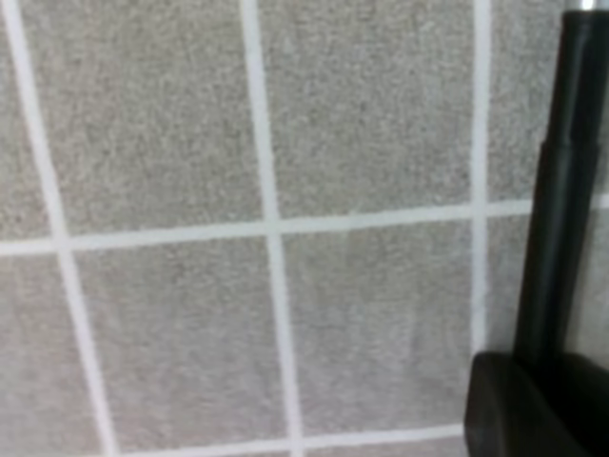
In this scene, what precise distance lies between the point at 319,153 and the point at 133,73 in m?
0.034

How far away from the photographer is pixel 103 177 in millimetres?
104

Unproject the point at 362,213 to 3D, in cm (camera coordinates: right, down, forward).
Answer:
(1.3, -0.6, 10.8)

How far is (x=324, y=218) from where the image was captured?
108 millimetres

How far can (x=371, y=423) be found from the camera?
0.409 feet

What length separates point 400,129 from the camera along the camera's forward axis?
4.06 inches

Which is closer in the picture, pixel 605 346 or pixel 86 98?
pixel 86 98

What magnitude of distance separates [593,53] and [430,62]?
0.025 m

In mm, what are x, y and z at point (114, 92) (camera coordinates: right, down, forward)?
(-30, -26, 99)

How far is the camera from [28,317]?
0.371ft

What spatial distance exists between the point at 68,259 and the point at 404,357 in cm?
6.9

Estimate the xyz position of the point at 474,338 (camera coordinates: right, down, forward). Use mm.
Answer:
(37, 19, 118)

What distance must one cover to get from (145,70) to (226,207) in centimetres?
2.7

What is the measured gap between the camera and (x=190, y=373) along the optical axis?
0.390 ft

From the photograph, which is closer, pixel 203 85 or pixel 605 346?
pixel 203 85

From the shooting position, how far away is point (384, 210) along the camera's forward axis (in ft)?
0.355

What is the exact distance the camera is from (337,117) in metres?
0.102

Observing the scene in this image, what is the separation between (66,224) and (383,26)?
66 millimetres

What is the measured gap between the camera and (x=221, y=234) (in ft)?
0.356
